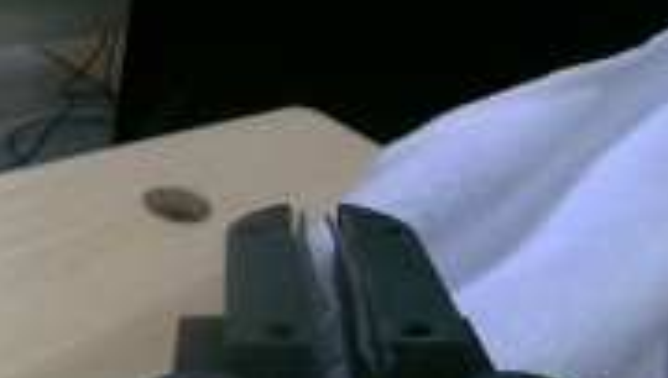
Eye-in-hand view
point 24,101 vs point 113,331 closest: point 113,331
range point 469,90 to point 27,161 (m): 1.1
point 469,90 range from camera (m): 1.3
